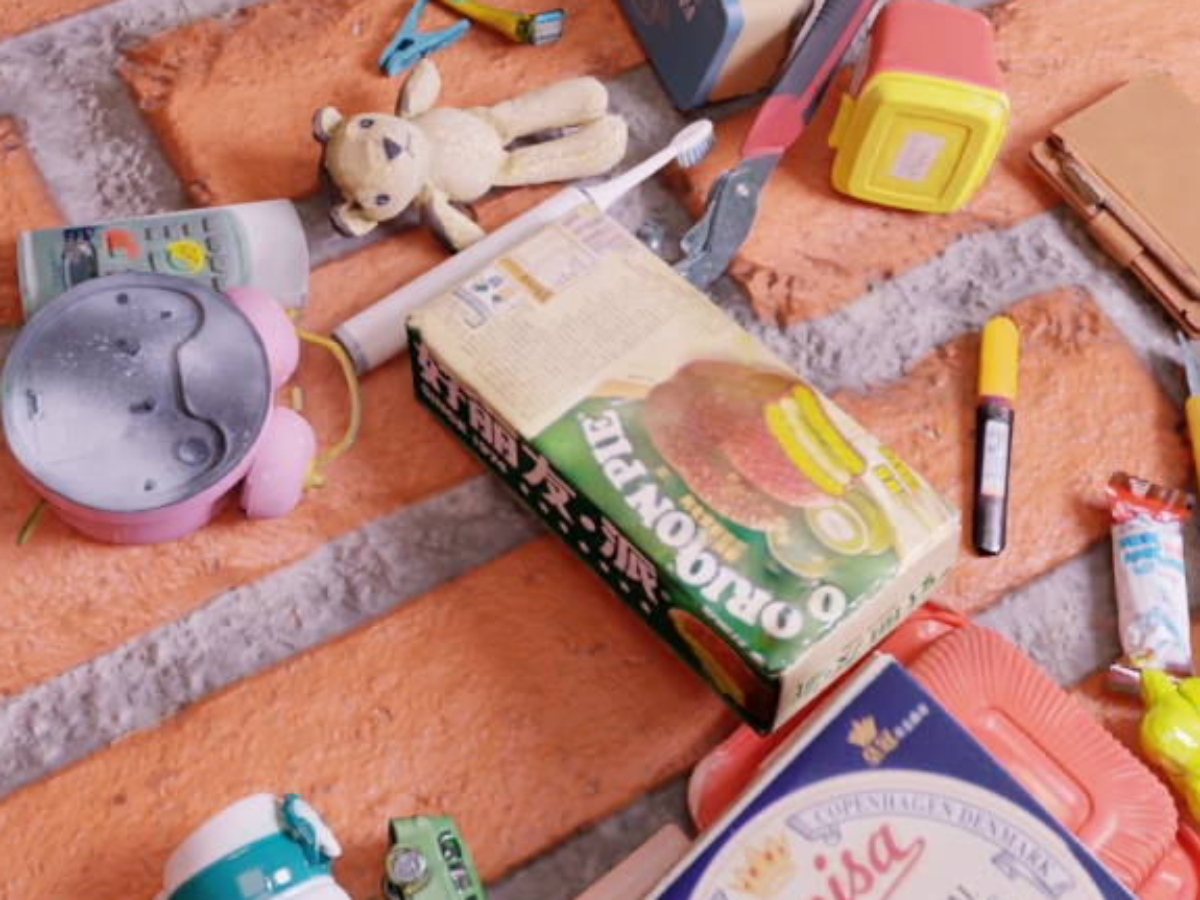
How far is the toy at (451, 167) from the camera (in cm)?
93.9
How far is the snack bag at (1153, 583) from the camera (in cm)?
87.7
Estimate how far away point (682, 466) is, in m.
0.809
